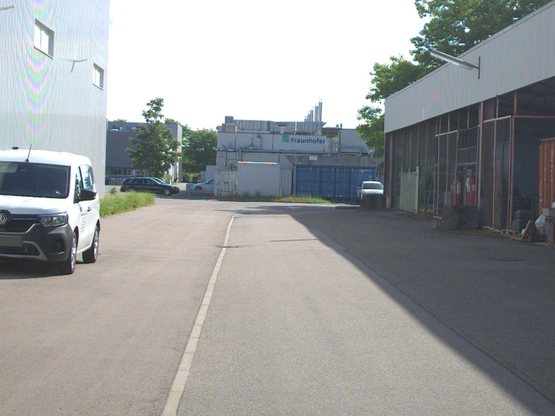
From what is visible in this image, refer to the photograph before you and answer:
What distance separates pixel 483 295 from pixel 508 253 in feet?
31.3

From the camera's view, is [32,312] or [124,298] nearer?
[32,312]

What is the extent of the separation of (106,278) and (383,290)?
13.0 feet

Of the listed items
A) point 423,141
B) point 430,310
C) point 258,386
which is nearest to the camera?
point 258,386

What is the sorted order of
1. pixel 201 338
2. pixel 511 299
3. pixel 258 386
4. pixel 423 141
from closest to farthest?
pixel 258 386 → pixel 201 338 → pixel 511 299 → pixel 423 141

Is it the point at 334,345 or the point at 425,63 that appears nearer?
the point at 334,345

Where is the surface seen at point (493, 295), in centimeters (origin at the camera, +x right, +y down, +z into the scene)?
(281, 114, 1634)

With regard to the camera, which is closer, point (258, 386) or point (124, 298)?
point (258, 386)

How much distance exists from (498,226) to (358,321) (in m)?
24.3

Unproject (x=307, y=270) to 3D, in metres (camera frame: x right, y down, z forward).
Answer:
(0.50, 1.03, 20.58)

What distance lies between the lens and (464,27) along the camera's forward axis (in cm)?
6758

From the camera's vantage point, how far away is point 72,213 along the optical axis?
17872mm

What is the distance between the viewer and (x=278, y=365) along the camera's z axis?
10530 millimetres

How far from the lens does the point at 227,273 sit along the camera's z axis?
67.2 ft

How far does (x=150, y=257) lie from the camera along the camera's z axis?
2323 centimetres

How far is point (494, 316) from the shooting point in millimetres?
14023

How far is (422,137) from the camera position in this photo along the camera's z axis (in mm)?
56352

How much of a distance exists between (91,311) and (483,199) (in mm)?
30784

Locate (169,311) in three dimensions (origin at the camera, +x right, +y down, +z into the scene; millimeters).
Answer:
(-1232, 1178, 14347)

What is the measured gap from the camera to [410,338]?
12081 mm

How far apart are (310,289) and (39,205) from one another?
4010mm

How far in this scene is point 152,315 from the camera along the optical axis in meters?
13.8

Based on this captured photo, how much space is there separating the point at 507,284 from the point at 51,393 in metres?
10.5
